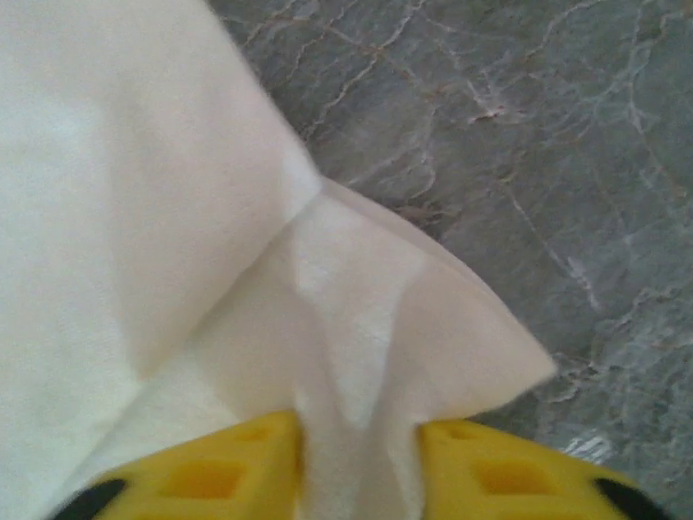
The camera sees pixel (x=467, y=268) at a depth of 9 centimeters.
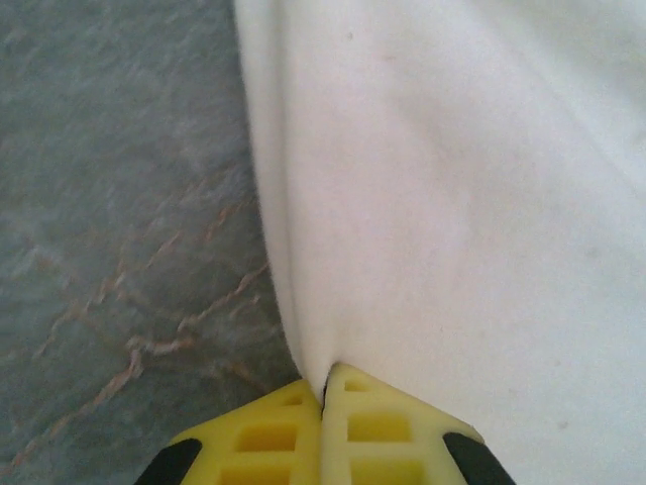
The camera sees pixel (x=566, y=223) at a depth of 10 centimeters.
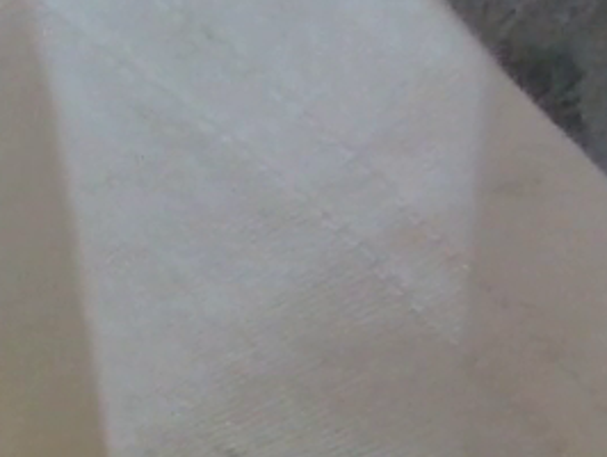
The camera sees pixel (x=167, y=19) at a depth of 9 centimeters.
